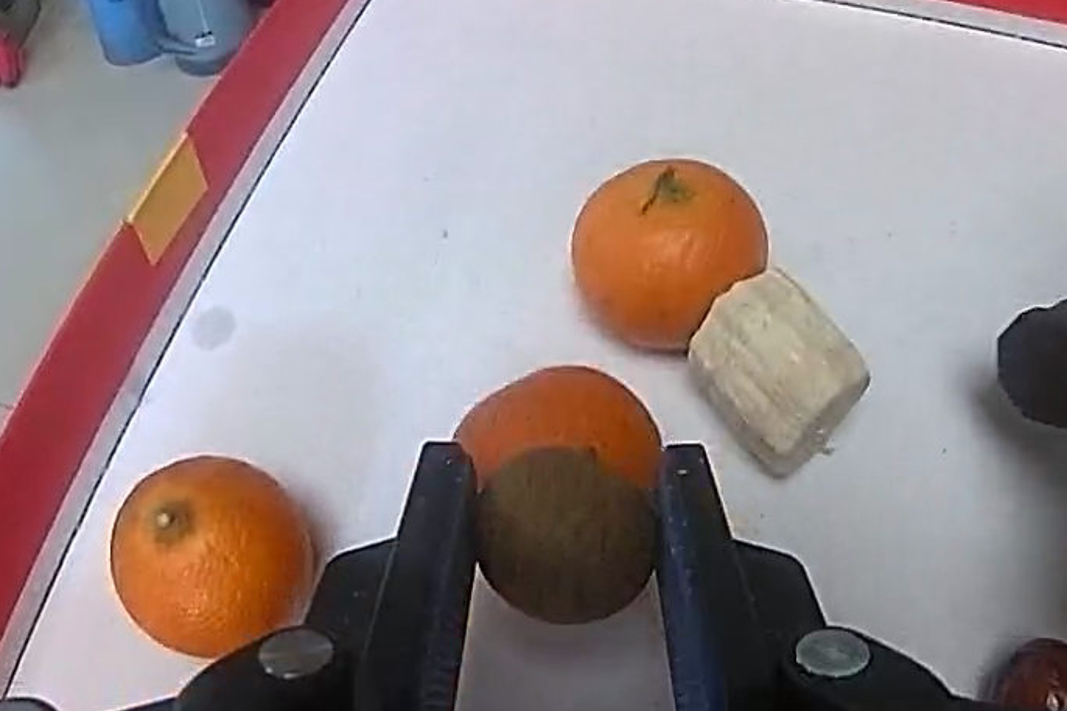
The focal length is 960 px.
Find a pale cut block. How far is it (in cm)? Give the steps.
Location: (769, 352)
Edges: (721, 414), (829, 321)
Span in the image = √((829 − 721)² + (414 − 321)²) = 143 px
Actual span ≈ 2.3 cm
Depth = focal length × actual span ÷ span in the image = 960 × 2.3 ÷ 143 = 15.4 cm
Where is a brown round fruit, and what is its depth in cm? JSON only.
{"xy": [560, 520], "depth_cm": 10.7}
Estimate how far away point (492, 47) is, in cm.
24.3
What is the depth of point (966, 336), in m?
0.180
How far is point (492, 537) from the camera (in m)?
0.109
